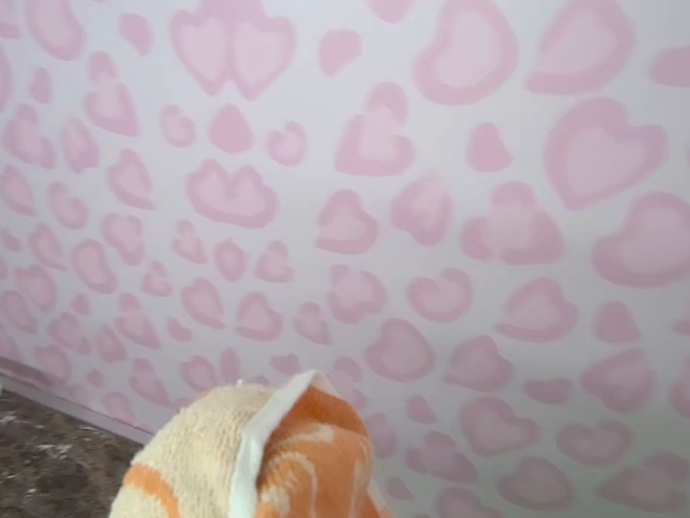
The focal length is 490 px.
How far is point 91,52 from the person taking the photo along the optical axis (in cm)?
46.4

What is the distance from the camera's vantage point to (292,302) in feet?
1.724

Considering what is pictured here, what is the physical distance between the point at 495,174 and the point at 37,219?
0.528m

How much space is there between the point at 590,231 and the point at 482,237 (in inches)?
3.05

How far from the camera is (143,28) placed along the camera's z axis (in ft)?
1.457

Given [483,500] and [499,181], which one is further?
[483,500]

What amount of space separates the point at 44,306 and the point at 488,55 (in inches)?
24.32

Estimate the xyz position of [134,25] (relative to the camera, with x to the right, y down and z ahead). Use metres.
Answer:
(-0.198, -0.203, 0.444)

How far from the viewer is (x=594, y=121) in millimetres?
394

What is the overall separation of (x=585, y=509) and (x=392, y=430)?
7.91 inches

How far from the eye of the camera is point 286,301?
0.528 meters

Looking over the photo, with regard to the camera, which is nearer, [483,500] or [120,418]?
[483,500]

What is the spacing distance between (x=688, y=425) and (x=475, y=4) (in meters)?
0.373

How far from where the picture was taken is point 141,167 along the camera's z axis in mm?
505

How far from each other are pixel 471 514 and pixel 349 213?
1.195 feet

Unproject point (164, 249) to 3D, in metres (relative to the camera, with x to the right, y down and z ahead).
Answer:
(-0.210, -0.010, 0.542)

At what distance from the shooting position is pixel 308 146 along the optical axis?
0.453 metres

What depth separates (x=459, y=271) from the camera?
46.5 centimetres

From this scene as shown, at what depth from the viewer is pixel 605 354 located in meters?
0.464

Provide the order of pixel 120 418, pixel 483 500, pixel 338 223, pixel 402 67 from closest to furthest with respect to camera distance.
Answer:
pixel 402 67, pixel 338 223, pixel 483 500, pixel 120 418

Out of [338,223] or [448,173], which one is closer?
[448,173]

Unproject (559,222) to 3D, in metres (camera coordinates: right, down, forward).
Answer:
(0.163, -0.025, 0.427)

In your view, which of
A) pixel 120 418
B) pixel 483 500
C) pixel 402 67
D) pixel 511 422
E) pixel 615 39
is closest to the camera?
pixel 615 39
